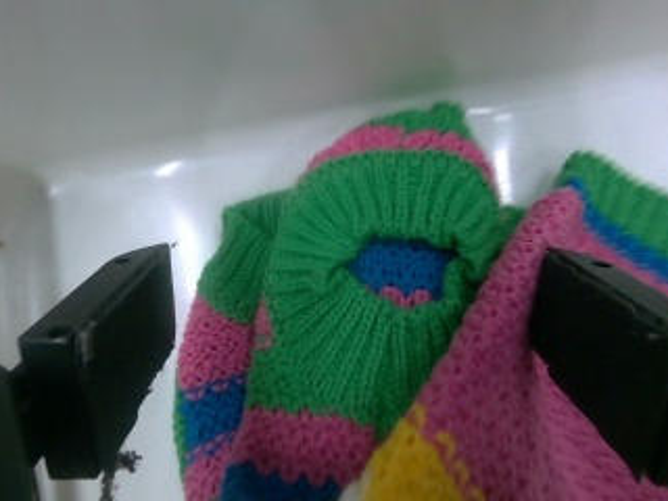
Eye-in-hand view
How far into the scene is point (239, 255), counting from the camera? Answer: about 0.121 metres
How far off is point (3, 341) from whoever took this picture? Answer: about 0.127 metres
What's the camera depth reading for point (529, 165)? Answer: about 0.135 metres
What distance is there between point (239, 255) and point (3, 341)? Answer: about 0.077 metres
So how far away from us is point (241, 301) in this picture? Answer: about 0.119 metres
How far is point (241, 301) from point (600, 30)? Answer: about 0.118 metres
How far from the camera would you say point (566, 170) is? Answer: about 0.124 metres
